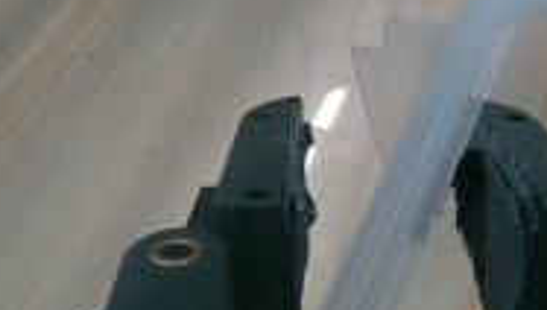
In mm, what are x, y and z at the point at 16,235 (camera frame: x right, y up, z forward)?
(-85, -27, 221)

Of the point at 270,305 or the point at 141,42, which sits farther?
the point at 141,42

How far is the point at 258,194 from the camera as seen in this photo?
0.083m

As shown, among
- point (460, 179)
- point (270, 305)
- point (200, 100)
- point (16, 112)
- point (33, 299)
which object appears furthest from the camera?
point (16, 112)

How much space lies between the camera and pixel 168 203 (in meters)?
0.212

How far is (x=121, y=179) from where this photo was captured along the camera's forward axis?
0.222m

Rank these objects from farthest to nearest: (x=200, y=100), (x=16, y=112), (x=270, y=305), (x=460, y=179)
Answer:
(x=16, y=112) → (x=200, y=100) → (x=460, y=179) → (x=270, y=305)

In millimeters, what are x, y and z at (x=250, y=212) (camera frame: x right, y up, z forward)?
(-3, -7, 79)

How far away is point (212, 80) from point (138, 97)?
0.092ft

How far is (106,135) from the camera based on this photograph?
235 mm

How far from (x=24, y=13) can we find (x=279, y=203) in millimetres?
245

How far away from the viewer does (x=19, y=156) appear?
0.241m

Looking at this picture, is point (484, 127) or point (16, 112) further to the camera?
point (16, 112)

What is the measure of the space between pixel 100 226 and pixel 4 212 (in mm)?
39

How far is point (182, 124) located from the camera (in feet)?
0.751

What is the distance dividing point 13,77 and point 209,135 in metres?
0.096

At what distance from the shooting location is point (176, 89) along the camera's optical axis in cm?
23.9

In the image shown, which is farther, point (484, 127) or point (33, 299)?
point (33, 299)

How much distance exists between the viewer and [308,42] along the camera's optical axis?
0.772 ft

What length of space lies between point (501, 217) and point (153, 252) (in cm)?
4.6

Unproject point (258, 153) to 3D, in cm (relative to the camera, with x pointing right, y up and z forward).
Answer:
(-0.2, 0.0, 9.3)

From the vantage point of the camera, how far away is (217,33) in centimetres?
25.0

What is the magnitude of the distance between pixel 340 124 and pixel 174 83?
68mm
